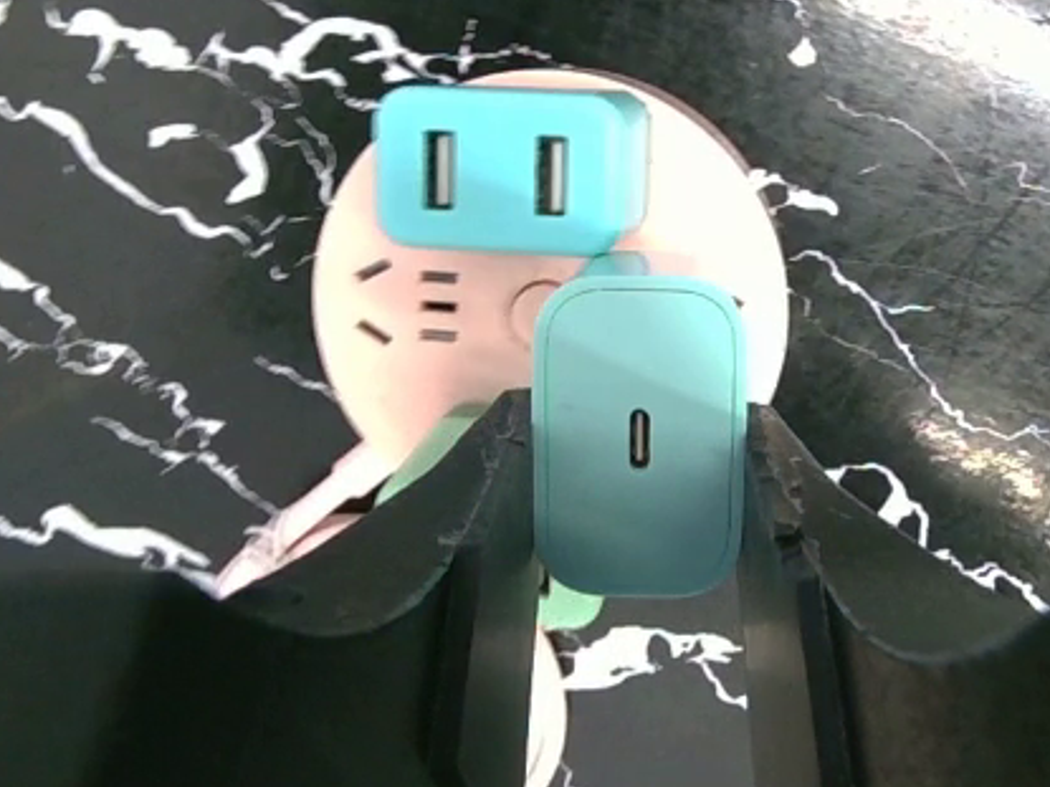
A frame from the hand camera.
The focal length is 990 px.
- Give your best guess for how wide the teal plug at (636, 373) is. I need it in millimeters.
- 27 millimeters
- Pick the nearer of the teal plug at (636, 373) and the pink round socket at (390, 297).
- The teal plug
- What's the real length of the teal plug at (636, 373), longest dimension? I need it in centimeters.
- 4.2 centimeters
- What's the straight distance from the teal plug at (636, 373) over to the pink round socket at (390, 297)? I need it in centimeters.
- 9.9 centimeters
